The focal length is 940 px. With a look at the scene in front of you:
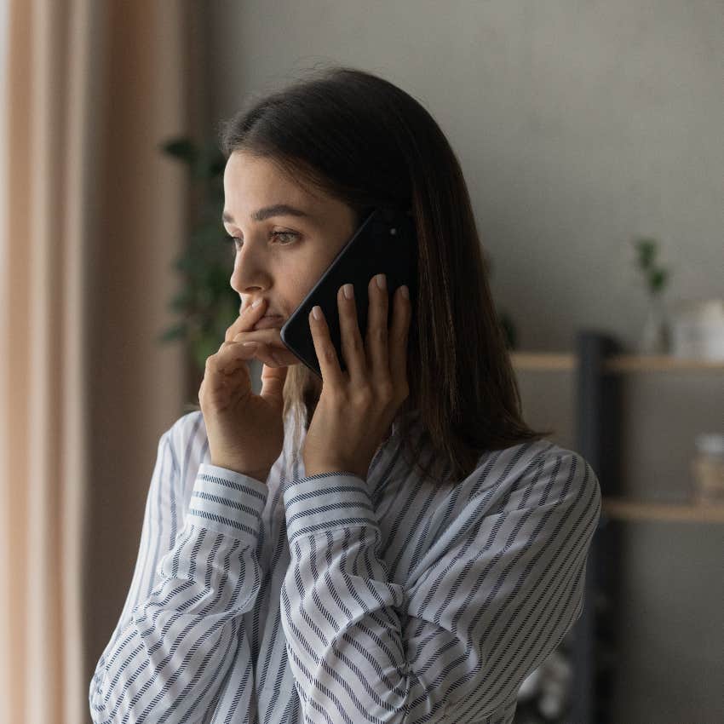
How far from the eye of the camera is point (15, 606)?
2.43m

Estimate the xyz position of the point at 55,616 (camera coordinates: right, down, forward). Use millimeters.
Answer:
(-807, 670, 2477)

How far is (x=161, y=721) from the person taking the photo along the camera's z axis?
0.93 metres

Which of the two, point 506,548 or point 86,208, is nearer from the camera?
point 506,548

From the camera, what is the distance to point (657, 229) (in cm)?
287

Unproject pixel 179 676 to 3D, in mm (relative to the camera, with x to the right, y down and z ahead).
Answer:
(-181, 312, 930)

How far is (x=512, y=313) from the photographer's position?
2.98 meters

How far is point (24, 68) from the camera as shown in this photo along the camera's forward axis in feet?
8.05

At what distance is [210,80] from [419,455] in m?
2.43

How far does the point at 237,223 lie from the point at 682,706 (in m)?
2.45

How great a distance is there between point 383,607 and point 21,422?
5.88 feet

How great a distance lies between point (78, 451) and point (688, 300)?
184cm

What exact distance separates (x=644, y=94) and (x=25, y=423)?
2.05m

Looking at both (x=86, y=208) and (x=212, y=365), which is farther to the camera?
(x=86, y=208)

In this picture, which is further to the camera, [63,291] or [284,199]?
[63,291]

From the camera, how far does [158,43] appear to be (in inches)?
114

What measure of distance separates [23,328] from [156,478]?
148 cm

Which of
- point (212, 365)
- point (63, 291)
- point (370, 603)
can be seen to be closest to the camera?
point (370, 603)

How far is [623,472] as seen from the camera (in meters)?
2.94

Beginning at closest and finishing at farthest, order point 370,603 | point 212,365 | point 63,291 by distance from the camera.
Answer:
point 370,603 < point 212,365 < point 63,291

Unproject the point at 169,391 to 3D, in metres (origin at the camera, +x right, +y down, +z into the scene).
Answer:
(-0.60, 0.09, 2.93)

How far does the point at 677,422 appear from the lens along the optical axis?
2.88m

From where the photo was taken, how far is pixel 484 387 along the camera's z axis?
112 cm
